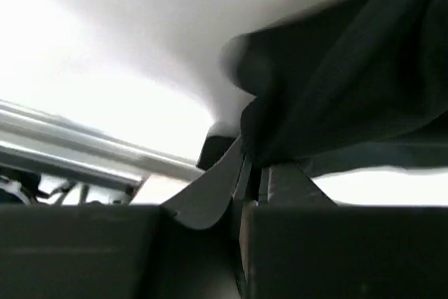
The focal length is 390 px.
Is the black fabric located at [444, 53] to the gripper's left or to its right?
a) left
b) right
b) right
Is the black fabric located at [444, 53] beyond where the jaws end up after a 6 inches advance along their pointing direction?
a) Yes
b) No
b) No
